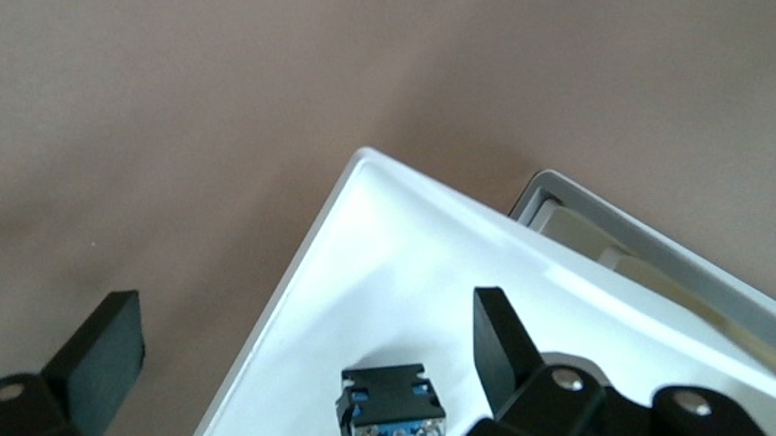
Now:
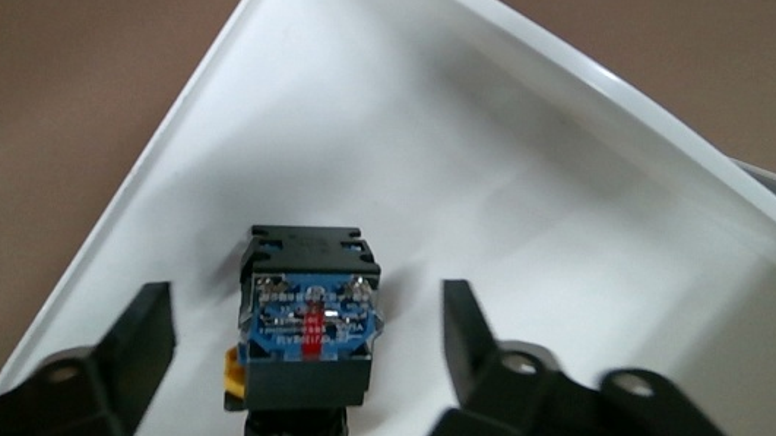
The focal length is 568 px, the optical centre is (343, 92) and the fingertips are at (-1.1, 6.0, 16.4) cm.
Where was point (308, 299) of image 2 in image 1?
out of view
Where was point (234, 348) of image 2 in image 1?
out of view
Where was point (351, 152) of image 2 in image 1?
[411, 307]
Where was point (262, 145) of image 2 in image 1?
[343, 316]
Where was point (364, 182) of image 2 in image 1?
[424, 329]
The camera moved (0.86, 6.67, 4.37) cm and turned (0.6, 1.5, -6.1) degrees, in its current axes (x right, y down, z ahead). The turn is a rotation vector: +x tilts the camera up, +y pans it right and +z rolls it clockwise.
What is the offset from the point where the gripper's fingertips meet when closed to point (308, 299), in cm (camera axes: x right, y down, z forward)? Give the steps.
Match in image 1: out of view, so can't triangulate
Depth by eye ≈ 14.2 cm
Right of the camera = (x - centre x) · depth / focal length = (308 - 343) · 14.2 / 568 = -0.9 cm
Down from the camera = (y - centre y) · depth / focal length = (299 - 92) · 14.2 / 568 = 5.2 cm
From the fingertips = (right, down, depth) - fingertips = (-0.9, 5.2, 14.2) - (-1.1, 6.0, 16.4) = (0.2, -0.8, -2.2) cm
Is that point where the fingertips would close? maybe
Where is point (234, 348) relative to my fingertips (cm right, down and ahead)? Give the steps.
Match in image 1: out of view, so can't triangulate
Depth by eye ≈ 16.2 cm
Right of the camera = (x - centre x) · depth / focal length = (234 - 343) · 16.2 / 568 = -3.1 cm
Down from the camera = (y - centre y) · depth / focal length = (348 - 92) · 16.2 / 568 = 7.3 cm
From the fingertips = (right, down, depth) - fingertips = (-3.1, 7.3, 16.2) - (-1.1, 6.0, 16.4) = (-2.0, 1.3, -0.2) cm
Is that point where the fingertips would close? maybe
